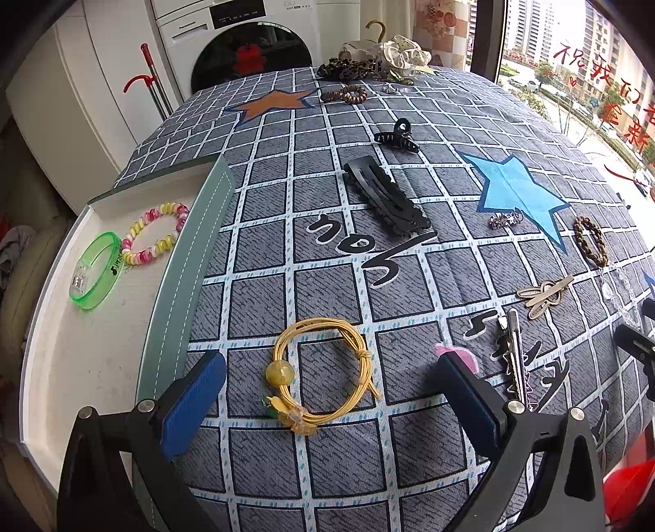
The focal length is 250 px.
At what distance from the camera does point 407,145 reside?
0.647 feet

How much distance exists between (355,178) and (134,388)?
209 mm

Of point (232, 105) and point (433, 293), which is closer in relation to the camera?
point (433, 293)

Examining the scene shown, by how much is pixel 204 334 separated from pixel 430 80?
0.540 metres

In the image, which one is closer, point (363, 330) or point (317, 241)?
point (363, 330)

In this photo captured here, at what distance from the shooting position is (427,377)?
108 mm

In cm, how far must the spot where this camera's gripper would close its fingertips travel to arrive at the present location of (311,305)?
2.4

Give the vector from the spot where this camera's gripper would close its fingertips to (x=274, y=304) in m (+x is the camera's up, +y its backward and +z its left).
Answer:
(0.021, -0.006, 0.030)

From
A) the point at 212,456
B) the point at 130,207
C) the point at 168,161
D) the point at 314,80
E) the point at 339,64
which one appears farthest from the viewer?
the point at 314,80

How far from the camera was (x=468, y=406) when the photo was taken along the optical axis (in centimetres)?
7.4

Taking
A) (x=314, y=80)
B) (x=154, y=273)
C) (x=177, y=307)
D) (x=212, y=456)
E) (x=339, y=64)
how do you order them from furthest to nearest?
(x=314, y=80) > (x=339, y=64) > (x=154, y=273) > (x=177, y=307) > (x=212, y=456)

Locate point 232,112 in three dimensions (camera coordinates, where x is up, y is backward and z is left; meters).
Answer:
(0.255, -0.303, 0.149)

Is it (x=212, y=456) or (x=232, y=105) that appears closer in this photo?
(x=212, y=456)

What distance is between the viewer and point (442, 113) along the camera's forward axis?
0.251 m

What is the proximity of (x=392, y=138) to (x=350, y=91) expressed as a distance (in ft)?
0.494

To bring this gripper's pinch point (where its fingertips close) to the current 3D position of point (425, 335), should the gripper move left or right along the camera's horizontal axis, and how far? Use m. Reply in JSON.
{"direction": "right", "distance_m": 0.048}

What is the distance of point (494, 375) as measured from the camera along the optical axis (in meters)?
0.105

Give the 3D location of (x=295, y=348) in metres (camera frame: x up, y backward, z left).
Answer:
(-0.034, -0.123, 0.017)

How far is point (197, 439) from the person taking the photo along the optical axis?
10.0 cm

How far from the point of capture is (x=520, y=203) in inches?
6.42

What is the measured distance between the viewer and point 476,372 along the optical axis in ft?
0.348

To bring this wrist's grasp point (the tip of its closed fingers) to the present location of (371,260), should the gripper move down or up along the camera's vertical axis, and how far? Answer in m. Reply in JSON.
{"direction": "up", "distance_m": 0.046}

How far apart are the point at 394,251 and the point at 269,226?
0.084m

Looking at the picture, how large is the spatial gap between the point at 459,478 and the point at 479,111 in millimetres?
421

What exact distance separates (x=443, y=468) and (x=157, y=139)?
511mm

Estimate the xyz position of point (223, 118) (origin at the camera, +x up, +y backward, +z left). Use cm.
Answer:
(23.7, -29.1, 15.7)

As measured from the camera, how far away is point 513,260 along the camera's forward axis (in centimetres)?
13.7
